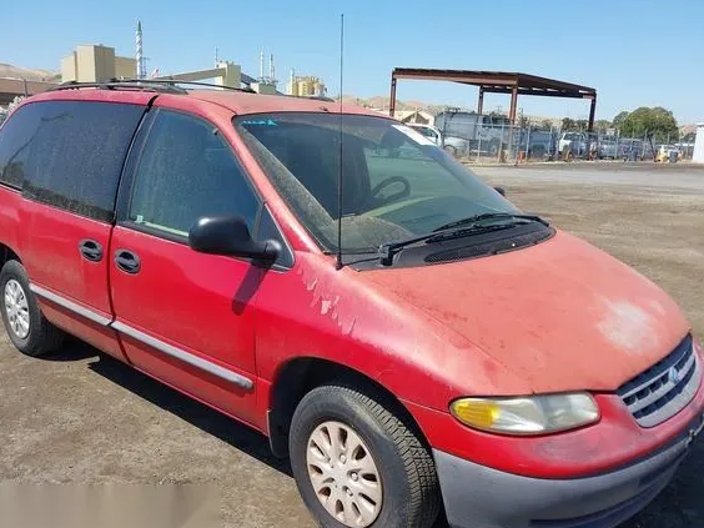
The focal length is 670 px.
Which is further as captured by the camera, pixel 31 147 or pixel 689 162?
pixel 689 162

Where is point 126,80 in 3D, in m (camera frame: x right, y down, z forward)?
(-1.43, -1.17, 4.30)

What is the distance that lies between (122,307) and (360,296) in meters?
1.60

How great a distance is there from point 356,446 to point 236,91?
2.43m

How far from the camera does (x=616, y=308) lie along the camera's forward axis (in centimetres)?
285

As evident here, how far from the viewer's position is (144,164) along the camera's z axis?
3619mm

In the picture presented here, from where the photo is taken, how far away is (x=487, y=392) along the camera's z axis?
227cm

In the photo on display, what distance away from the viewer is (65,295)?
4063 millimetres

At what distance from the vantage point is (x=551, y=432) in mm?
2261

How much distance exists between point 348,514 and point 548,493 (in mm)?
857

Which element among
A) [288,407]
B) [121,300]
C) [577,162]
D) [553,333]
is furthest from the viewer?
[577,162]

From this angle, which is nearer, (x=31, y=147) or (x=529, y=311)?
(x=529, y=311)

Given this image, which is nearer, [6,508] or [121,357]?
[6,508]

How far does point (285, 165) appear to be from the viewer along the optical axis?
3.20 metres

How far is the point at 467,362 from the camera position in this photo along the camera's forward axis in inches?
92.0

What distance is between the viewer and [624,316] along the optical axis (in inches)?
111

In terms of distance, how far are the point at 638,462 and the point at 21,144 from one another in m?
4.30

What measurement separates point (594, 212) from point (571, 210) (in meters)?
0.48

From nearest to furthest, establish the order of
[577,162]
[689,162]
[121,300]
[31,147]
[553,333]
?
[553,333]
[121,300]
[31,147]
[577,162]
[689,162]

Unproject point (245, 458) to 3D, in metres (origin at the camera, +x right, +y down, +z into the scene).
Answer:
(-0.55, 1.01, 3.52)

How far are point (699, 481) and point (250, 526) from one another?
221 centimetres

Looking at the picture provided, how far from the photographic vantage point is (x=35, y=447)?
3.60 metres

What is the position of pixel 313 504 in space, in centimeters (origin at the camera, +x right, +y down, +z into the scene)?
(-16, 102, 288)
